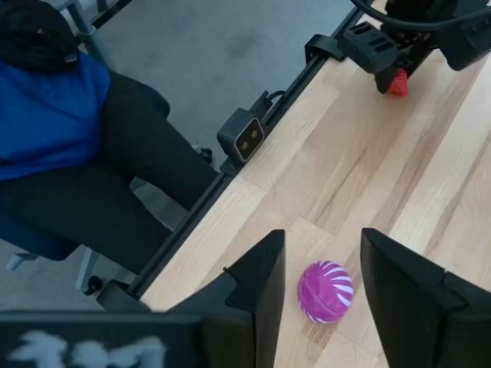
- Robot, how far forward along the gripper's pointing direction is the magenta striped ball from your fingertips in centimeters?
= 14.3
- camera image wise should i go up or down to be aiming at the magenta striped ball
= down
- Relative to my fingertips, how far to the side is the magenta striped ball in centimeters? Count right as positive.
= 2.2
